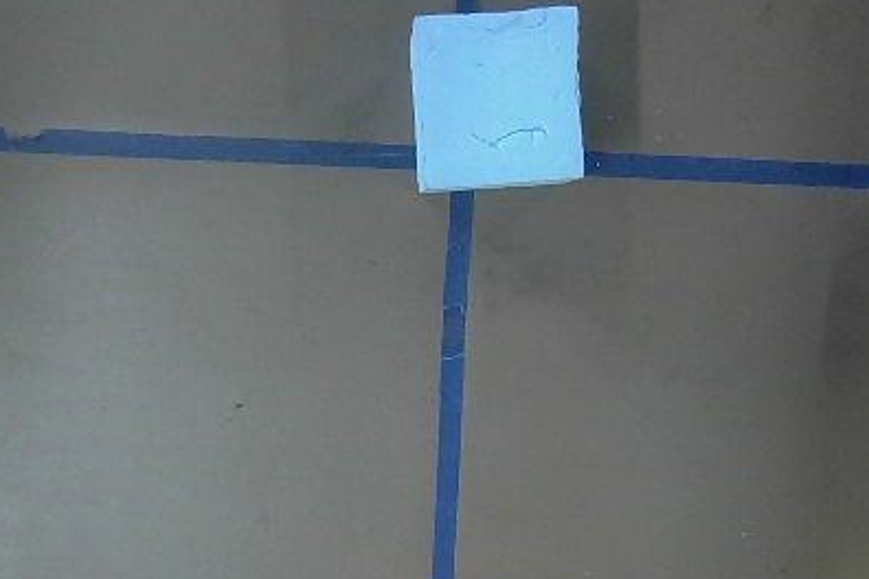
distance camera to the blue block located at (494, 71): 37 centimetres
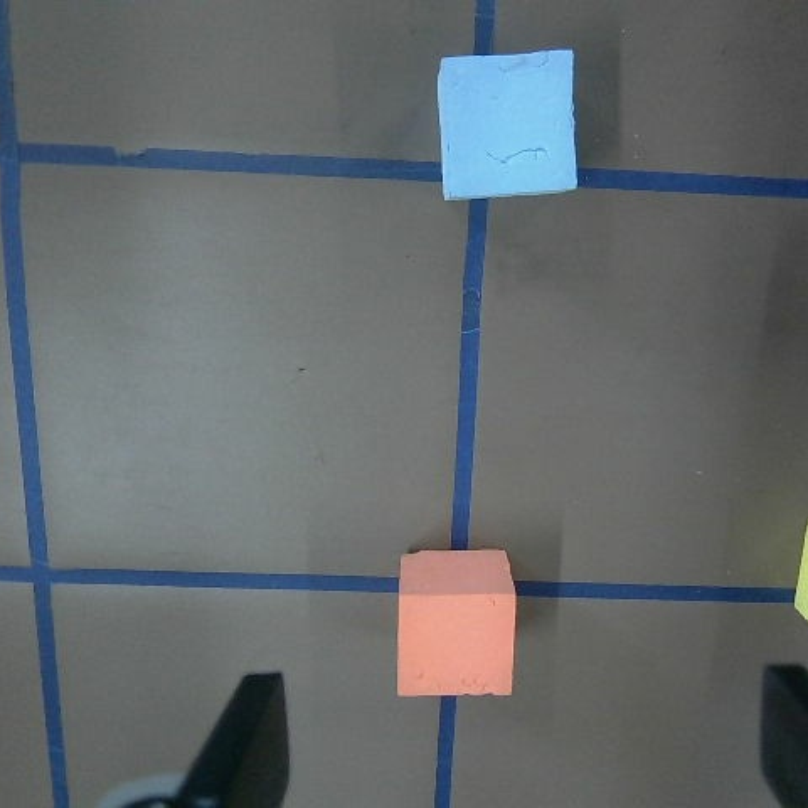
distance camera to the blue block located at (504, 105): 35 centimetres
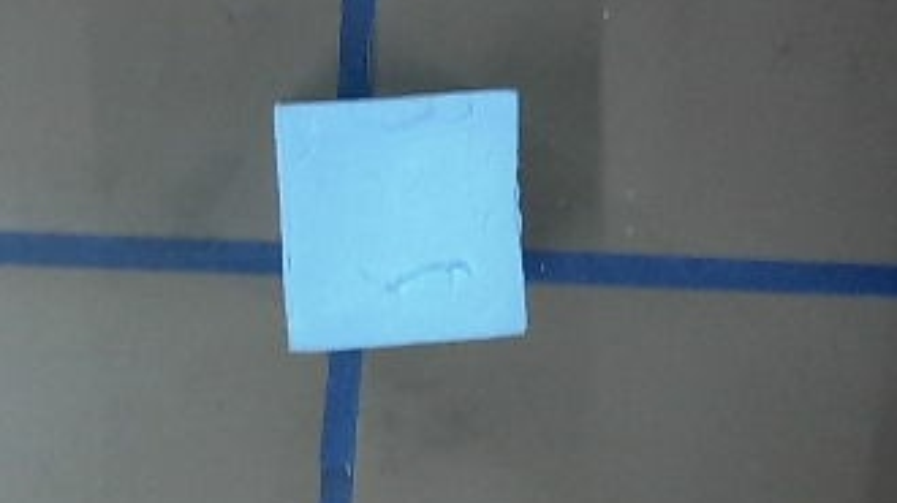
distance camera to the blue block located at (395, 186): 31 centimetres
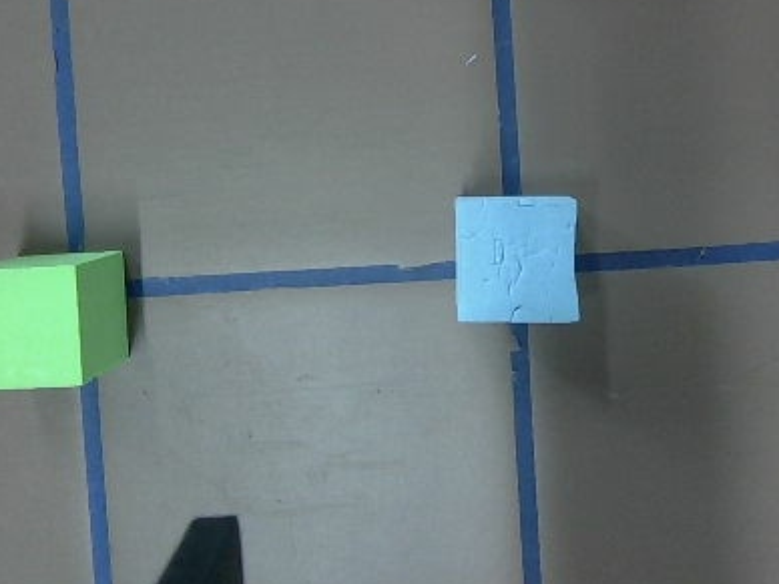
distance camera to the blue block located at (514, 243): 45 centimetres
